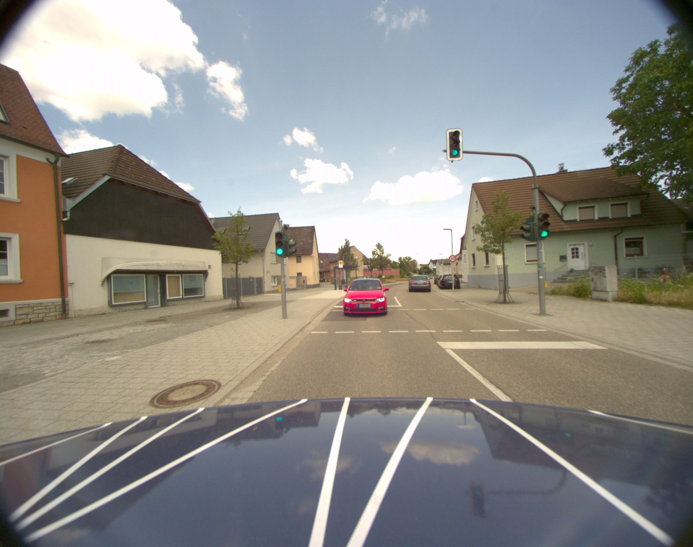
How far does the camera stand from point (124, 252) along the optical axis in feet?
44.3

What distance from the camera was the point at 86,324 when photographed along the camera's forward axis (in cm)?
1029

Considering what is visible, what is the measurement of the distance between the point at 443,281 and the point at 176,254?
21384mm

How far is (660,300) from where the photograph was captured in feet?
28.5

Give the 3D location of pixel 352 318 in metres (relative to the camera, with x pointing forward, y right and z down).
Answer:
(8.93, 0.16, 1.54)

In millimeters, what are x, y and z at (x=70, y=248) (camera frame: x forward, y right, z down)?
(11501, -13094, -1310)

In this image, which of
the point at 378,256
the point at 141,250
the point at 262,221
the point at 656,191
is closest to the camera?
the point at 141,250

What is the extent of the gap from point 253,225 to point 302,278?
42.7 ft

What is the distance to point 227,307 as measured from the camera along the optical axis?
47.4 ft

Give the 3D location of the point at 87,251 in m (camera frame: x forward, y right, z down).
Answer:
(12.08, -12.91, -1.24)

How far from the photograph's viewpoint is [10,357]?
565 centimetres

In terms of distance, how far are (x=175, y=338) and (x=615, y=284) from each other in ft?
54.1

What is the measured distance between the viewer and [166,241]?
15620 mm

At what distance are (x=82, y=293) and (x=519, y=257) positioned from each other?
2697 centimetres

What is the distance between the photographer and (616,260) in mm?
17288

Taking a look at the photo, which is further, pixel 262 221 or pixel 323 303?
pixel 262 221

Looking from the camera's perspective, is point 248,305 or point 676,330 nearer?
point 676,330

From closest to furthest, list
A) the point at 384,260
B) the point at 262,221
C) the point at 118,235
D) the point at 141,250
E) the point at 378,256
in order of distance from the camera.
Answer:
the point at 118,235 < the point at 141,250 < the point at 262,221 < the point at 378,256 < the point at 384,260

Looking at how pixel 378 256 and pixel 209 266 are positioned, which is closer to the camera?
pixel 209 266

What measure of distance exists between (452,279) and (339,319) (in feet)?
54.4

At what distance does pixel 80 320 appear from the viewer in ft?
37.9

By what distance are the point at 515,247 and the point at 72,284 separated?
1059 inches

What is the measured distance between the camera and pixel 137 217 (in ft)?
46.5
